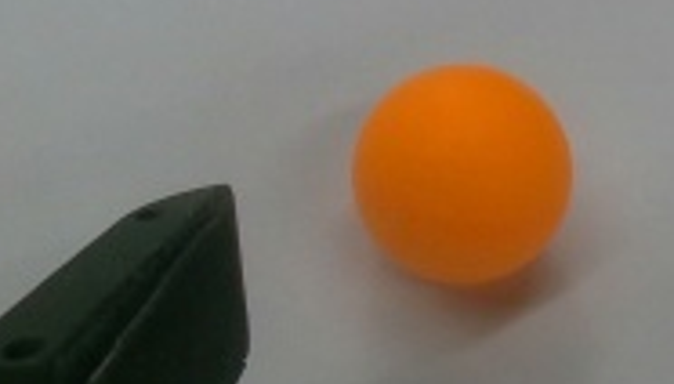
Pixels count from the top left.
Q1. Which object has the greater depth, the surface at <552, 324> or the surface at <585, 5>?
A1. The surface at <585, 5>

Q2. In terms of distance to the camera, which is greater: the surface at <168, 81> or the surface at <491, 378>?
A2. The surface at <168, 81>

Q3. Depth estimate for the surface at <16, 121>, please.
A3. 180 mm

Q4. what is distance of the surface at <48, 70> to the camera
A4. 187 mm

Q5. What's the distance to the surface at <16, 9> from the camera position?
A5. 197 mm

